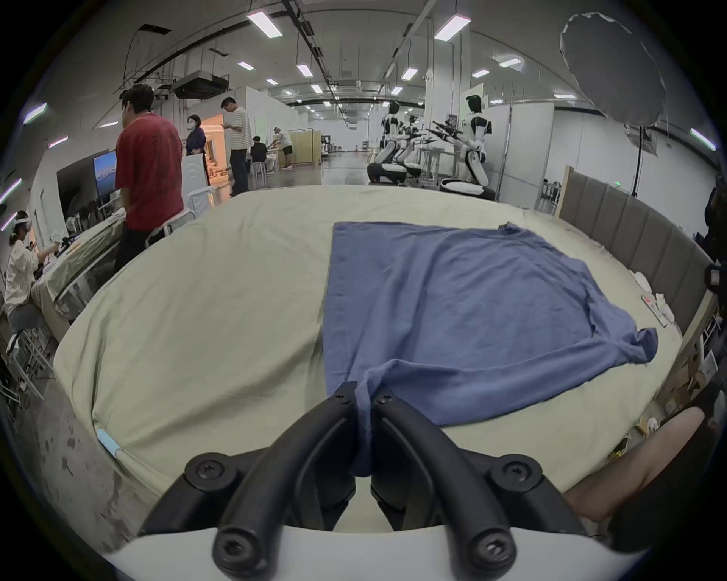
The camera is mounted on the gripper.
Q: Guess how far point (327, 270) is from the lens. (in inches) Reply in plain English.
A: From where the picture was taken, point (327, 270) is about 12.9in away.
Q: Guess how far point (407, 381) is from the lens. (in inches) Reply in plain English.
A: From where the picture was taken, point (407, 381) is about 5.6in away.
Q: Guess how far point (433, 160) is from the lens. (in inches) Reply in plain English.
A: From where the picture was taken, point (433, 160) is about 143.5in away.
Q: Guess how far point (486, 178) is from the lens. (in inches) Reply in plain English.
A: From where the picture was taken, point (486, 178) is about 88.8in away.
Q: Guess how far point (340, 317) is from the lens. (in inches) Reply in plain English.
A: From where the picture was taken, point (340, 317) is about 9.6in away.
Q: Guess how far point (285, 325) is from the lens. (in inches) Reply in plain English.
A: From where the picture was taken, point (285, 325) is about 9.1in away.
